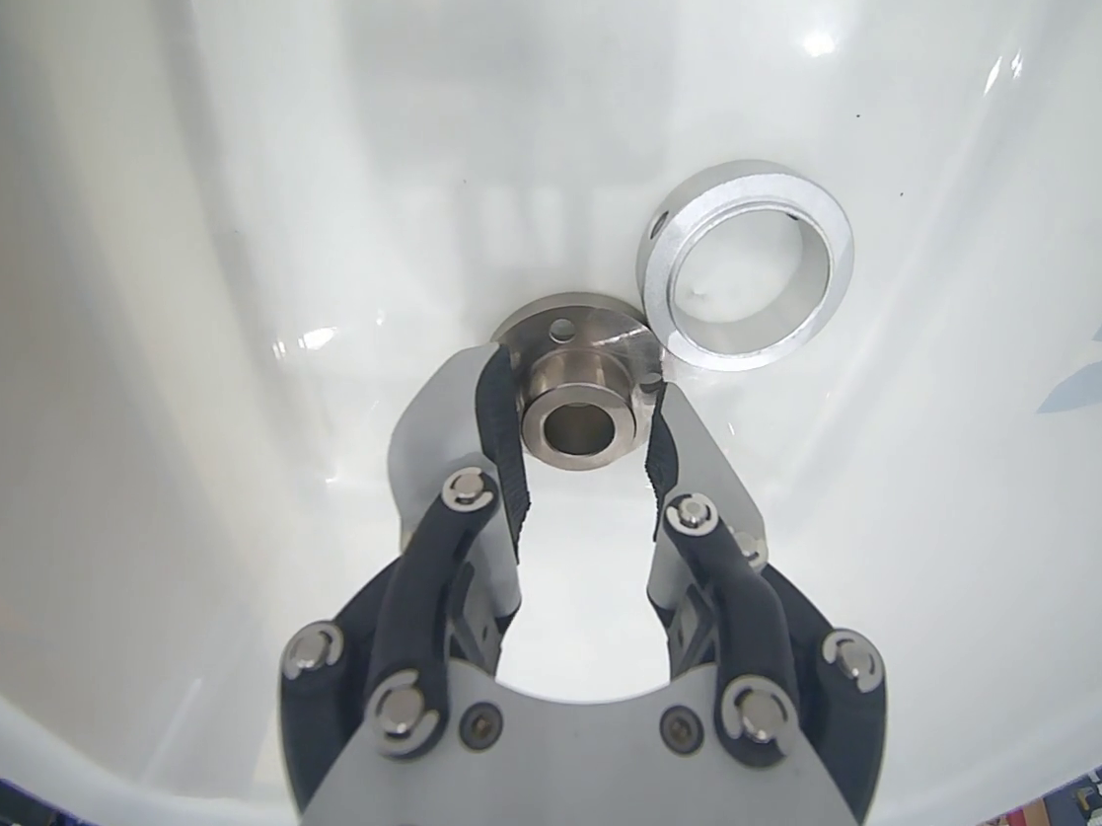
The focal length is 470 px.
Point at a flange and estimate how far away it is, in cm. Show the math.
Pixel: (585, 357)
Edge pixels: (562, 294), (611, 460)
Apparent size = √((611 − 562)² + (460 − 294)²) = 173 px
Actual size ≈ 4.6 cm
Depth = focal length × actual size ÷ apparent size = 470 × 4.6 ÷ 173 = 12.5 cm
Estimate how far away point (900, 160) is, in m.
0.11
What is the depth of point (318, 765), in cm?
5.8
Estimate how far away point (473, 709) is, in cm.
6.0
